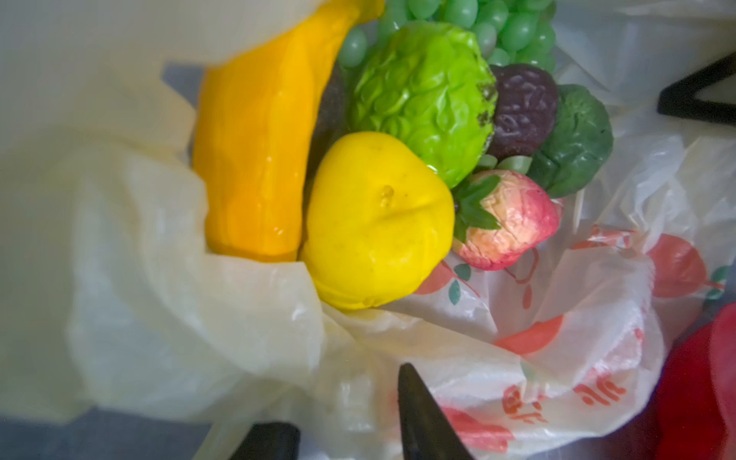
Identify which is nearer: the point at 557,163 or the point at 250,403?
the point at 250,403

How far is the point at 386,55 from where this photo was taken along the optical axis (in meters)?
0.112

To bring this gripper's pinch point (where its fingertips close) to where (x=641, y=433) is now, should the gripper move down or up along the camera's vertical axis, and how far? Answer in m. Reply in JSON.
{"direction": "down", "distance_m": 0.069}

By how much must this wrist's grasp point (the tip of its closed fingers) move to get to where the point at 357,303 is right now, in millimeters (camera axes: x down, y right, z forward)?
(-25, 2, 6)

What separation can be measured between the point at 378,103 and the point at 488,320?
0.406 ft

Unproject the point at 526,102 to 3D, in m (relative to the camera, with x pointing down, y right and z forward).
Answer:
(-0.065, 0.092, 0.137)

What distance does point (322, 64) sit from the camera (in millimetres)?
85

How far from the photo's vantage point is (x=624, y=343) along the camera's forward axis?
125mm

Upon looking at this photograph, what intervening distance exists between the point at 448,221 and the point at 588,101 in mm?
137

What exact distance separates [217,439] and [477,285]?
13.7 centimetres

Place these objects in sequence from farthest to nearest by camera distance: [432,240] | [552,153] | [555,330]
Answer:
[552,153]
[555,330]
[432,240]

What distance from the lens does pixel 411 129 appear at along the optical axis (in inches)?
4.23

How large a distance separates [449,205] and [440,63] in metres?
0.053

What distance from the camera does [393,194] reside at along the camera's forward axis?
0.094 metres

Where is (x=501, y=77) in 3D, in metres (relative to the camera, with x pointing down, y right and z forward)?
(-0.078, 0.079, 0.138)

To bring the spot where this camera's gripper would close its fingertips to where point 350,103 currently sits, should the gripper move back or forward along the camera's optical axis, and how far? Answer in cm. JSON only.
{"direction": "forward", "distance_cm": 2.6}

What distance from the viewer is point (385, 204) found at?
9.3 centimetres

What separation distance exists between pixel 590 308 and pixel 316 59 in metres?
0.170

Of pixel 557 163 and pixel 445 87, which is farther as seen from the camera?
pixel 557 163

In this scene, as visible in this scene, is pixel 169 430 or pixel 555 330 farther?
pixel 555 330

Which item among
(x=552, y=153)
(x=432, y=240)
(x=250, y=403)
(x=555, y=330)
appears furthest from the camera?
(x=552, y=153)

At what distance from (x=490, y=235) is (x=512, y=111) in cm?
6.4

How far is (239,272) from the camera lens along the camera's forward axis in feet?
0.242

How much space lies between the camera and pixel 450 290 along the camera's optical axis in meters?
0.144

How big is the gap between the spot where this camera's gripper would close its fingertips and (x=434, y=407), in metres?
0.032

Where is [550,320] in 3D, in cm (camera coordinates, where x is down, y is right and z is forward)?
(4.4, 10.7, 13.9)

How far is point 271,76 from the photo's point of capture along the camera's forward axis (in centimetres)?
7.3
